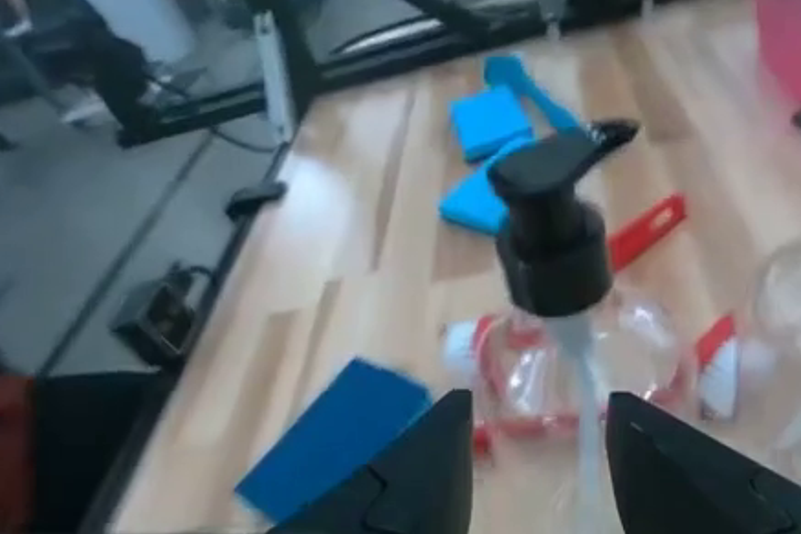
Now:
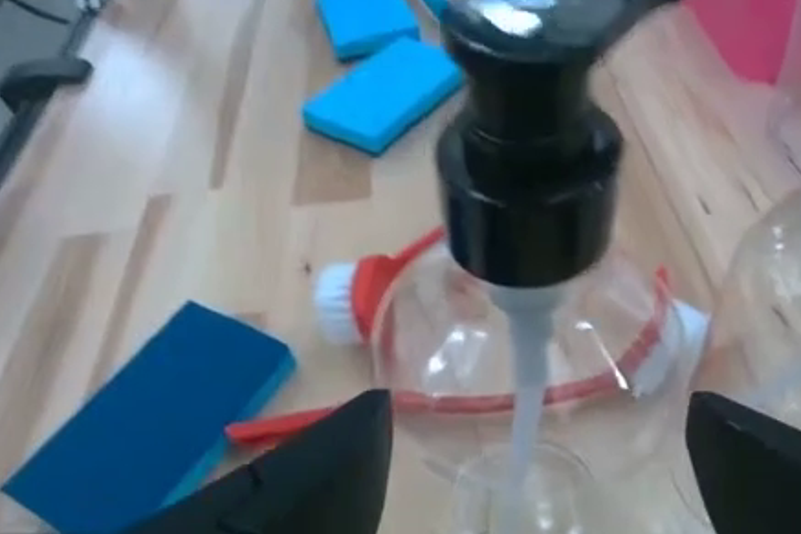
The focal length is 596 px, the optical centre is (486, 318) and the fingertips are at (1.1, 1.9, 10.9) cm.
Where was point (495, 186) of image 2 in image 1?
[531, 257]
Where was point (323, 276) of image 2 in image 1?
[452, 332]
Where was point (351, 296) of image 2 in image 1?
[472, 346]
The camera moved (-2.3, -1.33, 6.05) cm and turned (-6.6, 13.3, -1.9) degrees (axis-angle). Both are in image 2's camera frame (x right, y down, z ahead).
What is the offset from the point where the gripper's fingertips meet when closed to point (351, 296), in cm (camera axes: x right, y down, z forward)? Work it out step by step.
Same point in image 1: (472, 346)
Lens distortion: small
Without the rotation = (472, 346) rotated by (6.6, -13.3, 1.9) degrees = (330, 274)
Parallax in y = 274 - 296 = -22 px
Pixels from centre = 274 - 318 = -44 px
Depth = (focal length * move down - pixels from centre * move ahead) / parallax = (596 * (-1.33) - (-44) * 6.05) / (-22) = (-792.68 - (-266.2)) / (-22) = -526.48 / (-22) = 23.9 cm
Right of the camera = (x - centre x) * depth / focal length = (351 - 486) * 23.9 / 596 = -5.4 cm
Down from the camera = (y - centre y) * depth / focal length = (296 - 318) * 23.9 / 596 = -0.9 cm
Offset = (right, down, depth) - fingertips = (-5.4, -0.9, 23.9) - (1.1, 1.9, 10.9) = (-6.5, -2.8, 13.0) cm
Between the fingers? no
